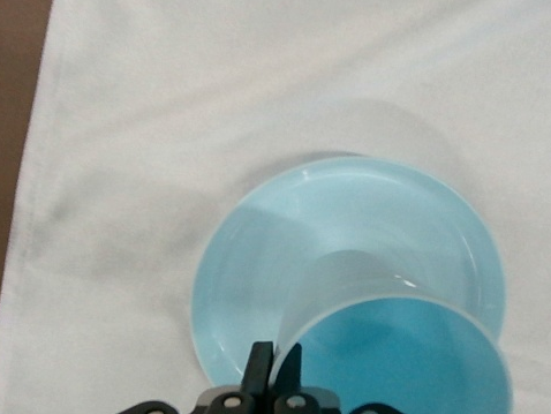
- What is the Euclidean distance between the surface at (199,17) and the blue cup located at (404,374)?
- It's about 208 mm.
